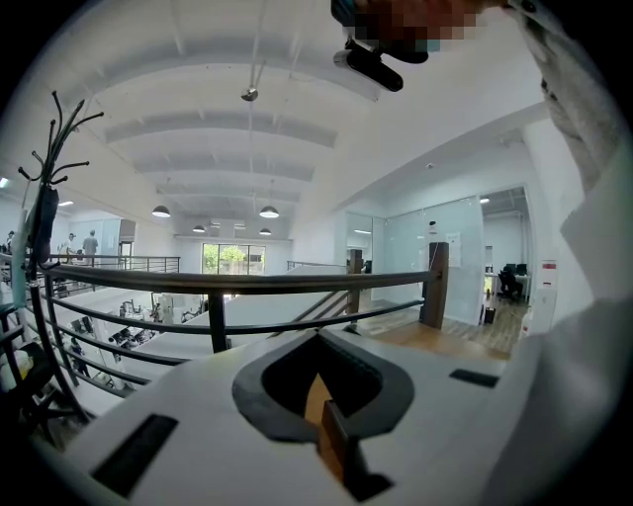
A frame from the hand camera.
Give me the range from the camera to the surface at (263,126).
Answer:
252.2 cm
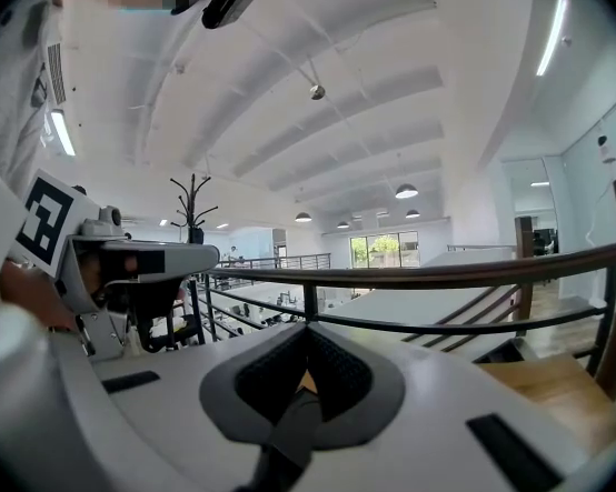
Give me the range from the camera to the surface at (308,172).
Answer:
508.5 cm
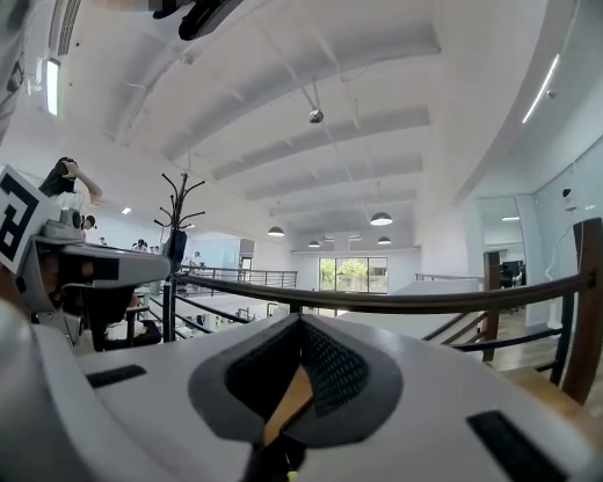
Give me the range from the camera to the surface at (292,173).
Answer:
485.7 cm
